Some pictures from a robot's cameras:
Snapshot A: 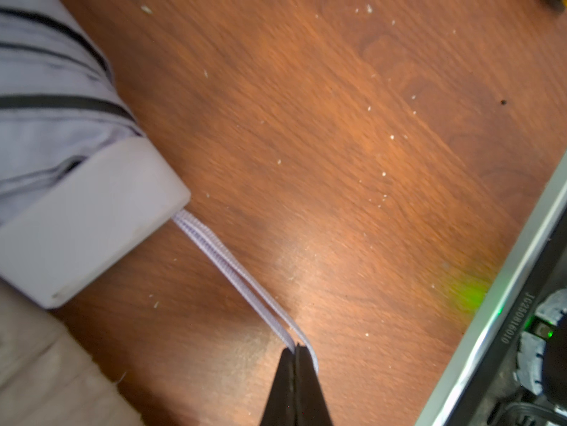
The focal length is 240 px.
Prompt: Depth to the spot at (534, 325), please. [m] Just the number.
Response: 0.13

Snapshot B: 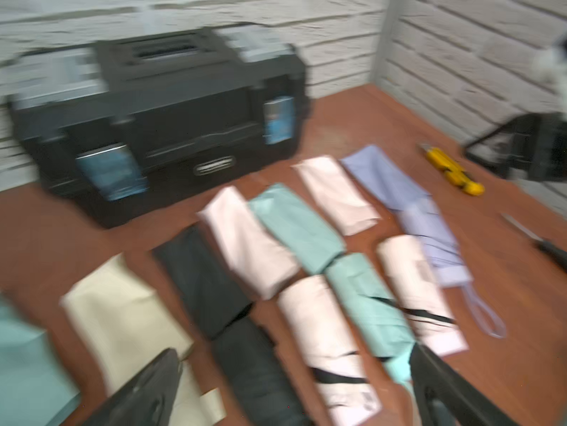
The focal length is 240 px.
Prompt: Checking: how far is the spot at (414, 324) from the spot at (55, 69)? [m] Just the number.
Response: 0.56

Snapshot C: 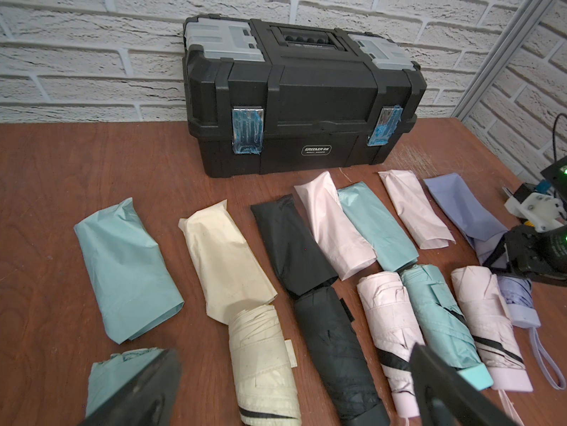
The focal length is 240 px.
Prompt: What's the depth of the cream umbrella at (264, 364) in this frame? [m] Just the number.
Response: 0.25

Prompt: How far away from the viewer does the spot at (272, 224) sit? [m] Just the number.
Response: 0.37

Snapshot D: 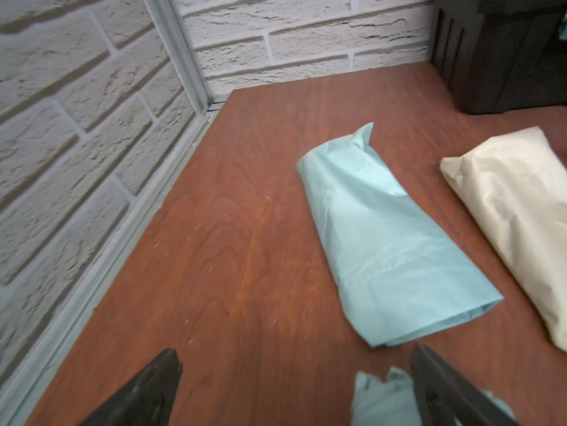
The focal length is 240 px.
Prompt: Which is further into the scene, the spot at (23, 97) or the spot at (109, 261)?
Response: spot at (109, 261)

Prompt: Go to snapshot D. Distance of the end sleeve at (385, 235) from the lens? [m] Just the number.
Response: 0.15

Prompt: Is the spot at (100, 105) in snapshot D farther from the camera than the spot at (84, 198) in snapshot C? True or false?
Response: False

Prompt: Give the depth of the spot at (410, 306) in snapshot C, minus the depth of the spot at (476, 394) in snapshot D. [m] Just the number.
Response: 0.25

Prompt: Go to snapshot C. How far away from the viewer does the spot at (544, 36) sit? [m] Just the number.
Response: 0.58

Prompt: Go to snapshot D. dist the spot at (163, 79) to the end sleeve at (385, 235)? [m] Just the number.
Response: 0.44

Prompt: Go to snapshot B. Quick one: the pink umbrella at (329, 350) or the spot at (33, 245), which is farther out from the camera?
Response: spot at (33, 245)

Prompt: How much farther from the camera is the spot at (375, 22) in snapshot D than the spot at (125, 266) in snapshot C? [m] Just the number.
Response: 0.08

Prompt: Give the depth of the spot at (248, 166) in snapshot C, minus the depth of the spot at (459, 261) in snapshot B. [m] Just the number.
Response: 0.09

